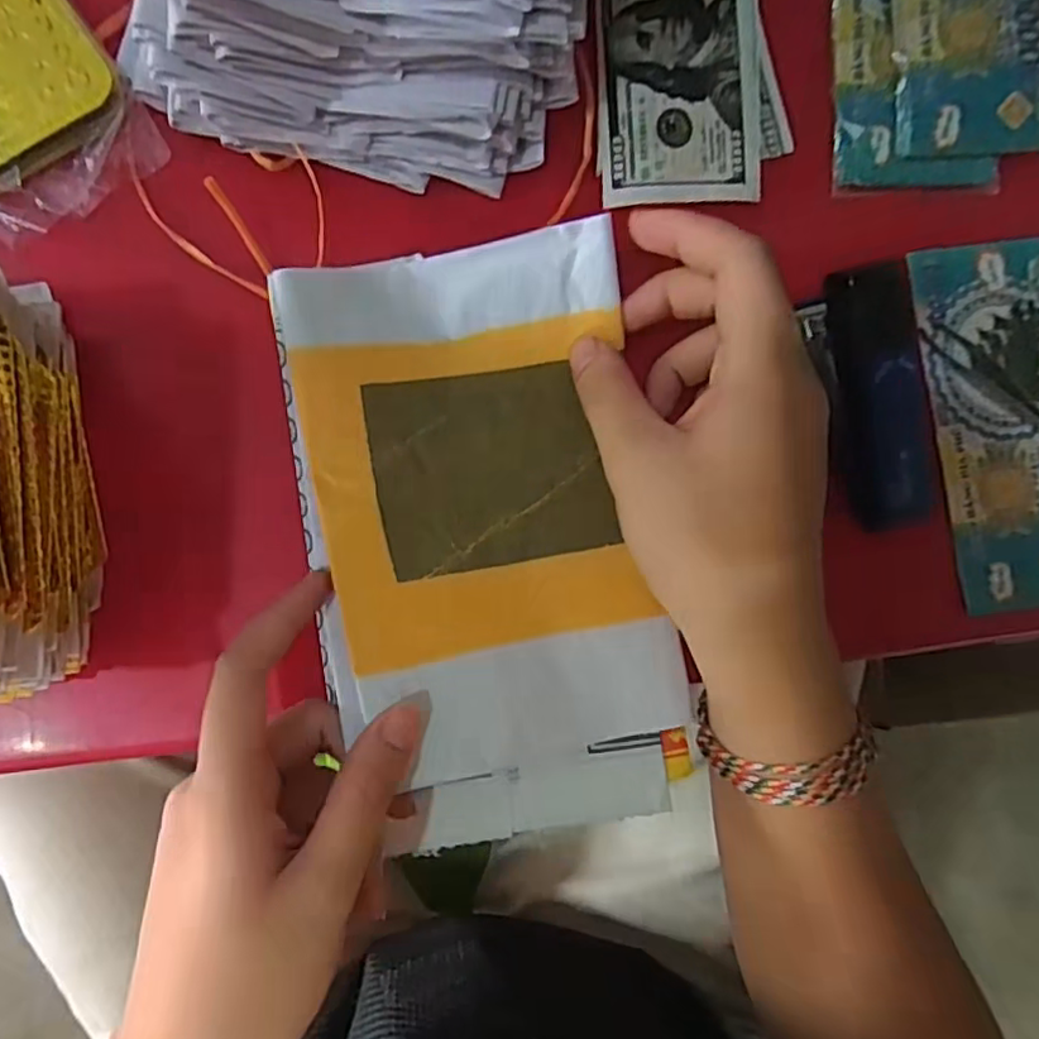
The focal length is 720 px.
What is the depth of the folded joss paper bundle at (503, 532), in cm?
26.2
